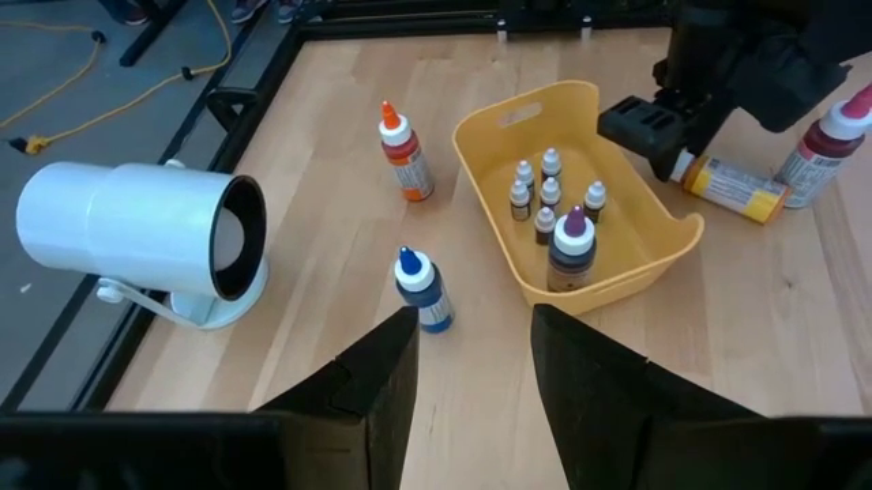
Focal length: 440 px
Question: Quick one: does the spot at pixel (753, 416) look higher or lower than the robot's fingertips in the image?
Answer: In the image, the spot at pixel (753, 416) appears lower than the robot's fingertips.

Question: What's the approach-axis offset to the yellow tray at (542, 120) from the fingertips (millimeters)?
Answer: Estimated 346 millimeters.

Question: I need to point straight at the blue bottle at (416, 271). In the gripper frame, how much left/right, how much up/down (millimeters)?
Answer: In the tool frame, pointing the fingers straight at the blue bottle at (416, 271) calls for a shift of 28 millimeters left and 67 millimeters down.

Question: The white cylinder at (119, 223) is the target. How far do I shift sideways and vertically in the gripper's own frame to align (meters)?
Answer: In the end effector's frame, pointing the fingers straight at the white cylinder at (119, 223) calls for a shift of 0.249 meters left and 0.037 meters down.

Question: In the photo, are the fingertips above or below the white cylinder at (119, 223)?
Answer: In the photo, the fingertips are below the white cylinder at (119, 223).

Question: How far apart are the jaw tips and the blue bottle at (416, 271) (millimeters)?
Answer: The fingertips are 208 millimeters from the blue bottle at (416, 271).

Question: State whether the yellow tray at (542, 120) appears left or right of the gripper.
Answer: My answer: right.

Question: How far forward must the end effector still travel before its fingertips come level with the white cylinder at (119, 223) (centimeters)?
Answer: 21.3 centimeters forward.

